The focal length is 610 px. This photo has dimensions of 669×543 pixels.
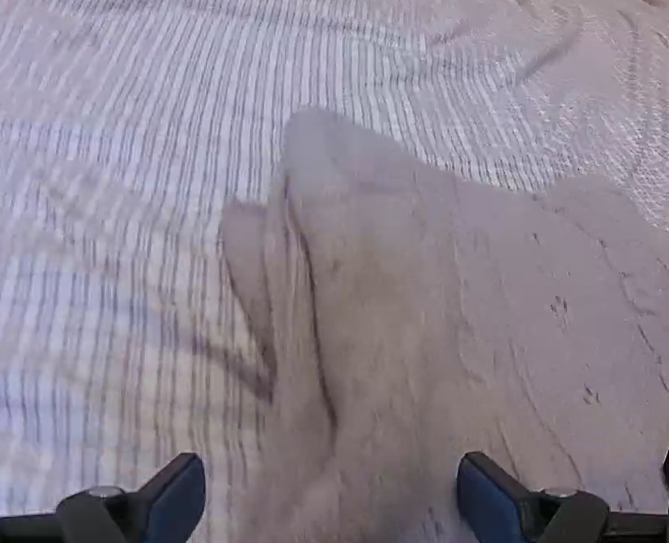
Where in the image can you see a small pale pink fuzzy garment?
(452, 304)

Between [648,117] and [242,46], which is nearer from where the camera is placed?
[242,46]

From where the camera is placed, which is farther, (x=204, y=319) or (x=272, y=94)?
(x=272, y=94)

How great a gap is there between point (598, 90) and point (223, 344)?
557 millimetres

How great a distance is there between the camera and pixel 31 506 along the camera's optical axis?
7.37 inches

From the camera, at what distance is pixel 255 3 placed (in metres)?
0.548

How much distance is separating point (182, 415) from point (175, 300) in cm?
6.0

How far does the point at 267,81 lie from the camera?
0.441 metres

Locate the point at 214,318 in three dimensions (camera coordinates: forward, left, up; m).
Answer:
(0.266, 0.053, -0.021)

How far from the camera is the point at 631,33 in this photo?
2.396ft

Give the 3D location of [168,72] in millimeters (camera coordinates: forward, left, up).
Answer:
(422, 122, 150)

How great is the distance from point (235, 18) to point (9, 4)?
0.688ft

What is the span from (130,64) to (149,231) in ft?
0.623

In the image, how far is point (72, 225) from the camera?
0.288 metres

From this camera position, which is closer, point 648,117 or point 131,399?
point 131,399

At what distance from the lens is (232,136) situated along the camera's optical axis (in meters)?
0.378

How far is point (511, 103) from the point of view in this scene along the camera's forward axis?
52.3 centimetres

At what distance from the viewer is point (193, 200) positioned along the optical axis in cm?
32.4
